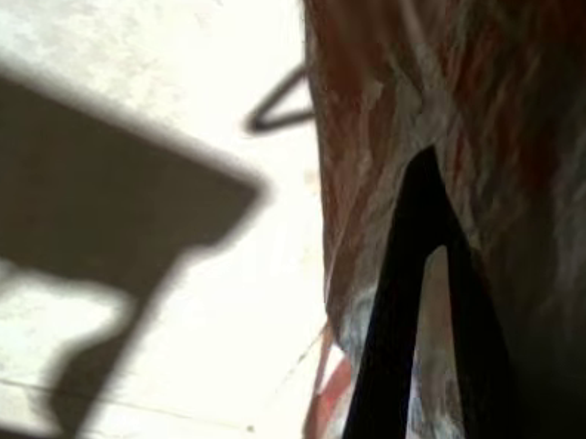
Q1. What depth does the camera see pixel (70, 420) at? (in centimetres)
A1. About 53.3 centimetres.

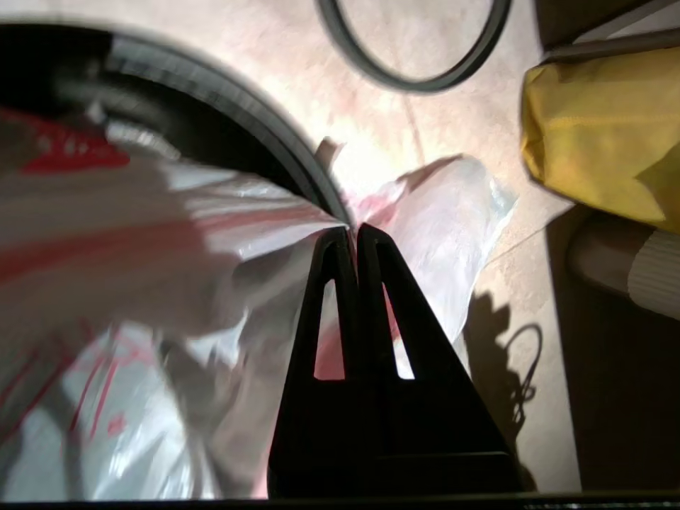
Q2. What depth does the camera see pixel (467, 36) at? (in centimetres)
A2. About 57.3 centimetres.

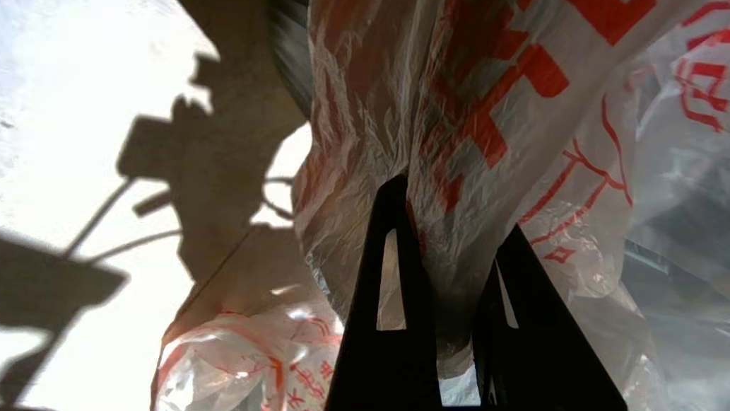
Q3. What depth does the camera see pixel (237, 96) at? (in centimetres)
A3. About 44.1 centimetres.

